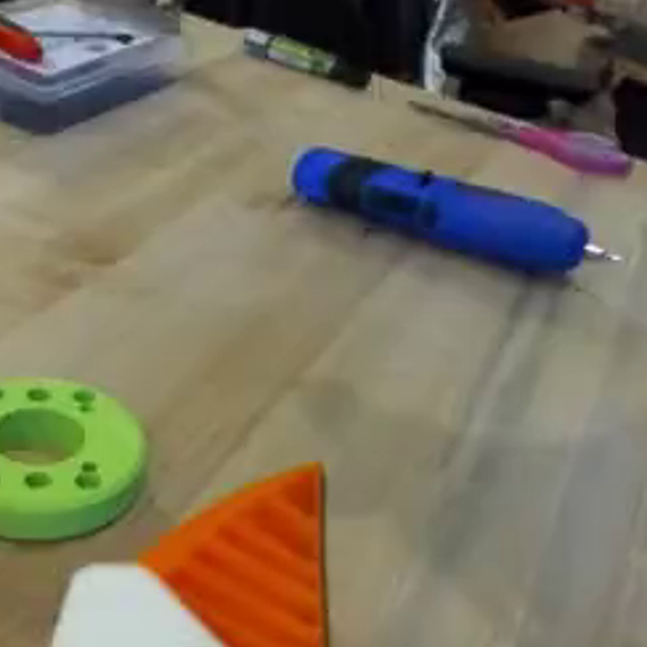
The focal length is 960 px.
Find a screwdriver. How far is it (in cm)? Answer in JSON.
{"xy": [441, 210], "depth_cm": 64.4}
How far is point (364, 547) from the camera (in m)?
0.412
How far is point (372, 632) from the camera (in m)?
0.375
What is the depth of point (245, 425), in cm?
46.4
